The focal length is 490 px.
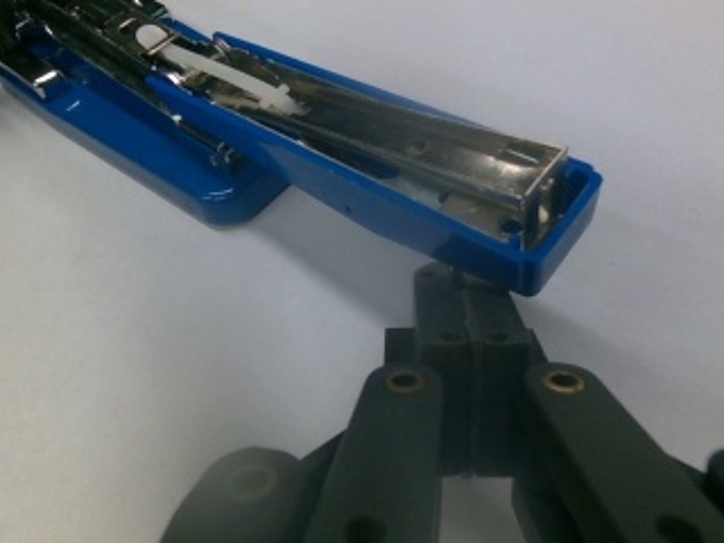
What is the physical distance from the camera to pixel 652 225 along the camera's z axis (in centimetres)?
12.2

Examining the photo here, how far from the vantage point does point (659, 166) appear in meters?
0.13

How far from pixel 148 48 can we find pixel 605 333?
0.14 metres

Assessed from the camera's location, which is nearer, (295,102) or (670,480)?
(670,480)

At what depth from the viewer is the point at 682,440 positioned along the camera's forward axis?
0.09 m

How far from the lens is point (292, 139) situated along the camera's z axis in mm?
113

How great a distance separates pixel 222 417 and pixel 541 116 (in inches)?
4.88

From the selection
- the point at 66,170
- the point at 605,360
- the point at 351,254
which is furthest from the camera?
the point at 66,170

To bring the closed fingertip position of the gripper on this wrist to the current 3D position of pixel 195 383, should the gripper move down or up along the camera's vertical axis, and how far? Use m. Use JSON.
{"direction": "down", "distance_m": 0.020}

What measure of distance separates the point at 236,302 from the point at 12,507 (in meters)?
0.06

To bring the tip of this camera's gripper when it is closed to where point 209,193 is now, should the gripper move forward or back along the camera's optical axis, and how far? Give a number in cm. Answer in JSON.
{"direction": "forward", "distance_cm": 2.5}

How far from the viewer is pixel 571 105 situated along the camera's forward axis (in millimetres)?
149

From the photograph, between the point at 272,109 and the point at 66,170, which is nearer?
the point at 272,109

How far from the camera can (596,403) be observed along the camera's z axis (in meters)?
0.06

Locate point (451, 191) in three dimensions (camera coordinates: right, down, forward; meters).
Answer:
(0.017, -0.015, 0.093)

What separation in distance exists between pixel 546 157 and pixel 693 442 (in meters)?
0.07

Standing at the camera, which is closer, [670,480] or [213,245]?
[670,480]

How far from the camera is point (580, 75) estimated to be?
0.510 ft

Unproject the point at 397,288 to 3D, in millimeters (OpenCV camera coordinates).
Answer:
(9, 4, 123)

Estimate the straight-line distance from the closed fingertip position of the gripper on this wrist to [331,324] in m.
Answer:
0.03

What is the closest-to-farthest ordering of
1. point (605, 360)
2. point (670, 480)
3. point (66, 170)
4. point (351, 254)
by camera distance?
point (670, 480)
point (605, 360)
point (351, 254)
point (66, 170)

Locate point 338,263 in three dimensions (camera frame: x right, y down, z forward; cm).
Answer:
(-0.6, -0.2, 13.0)

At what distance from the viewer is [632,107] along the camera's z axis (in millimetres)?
145

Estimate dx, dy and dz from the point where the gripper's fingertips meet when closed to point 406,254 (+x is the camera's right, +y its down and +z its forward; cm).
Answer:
(-0.8, -1.1, 1.7)

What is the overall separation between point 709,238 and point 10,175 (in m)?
0.21

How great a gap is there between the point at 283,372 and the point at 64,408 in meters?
0.05

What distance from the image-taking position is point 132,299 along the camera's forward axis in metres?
0.13
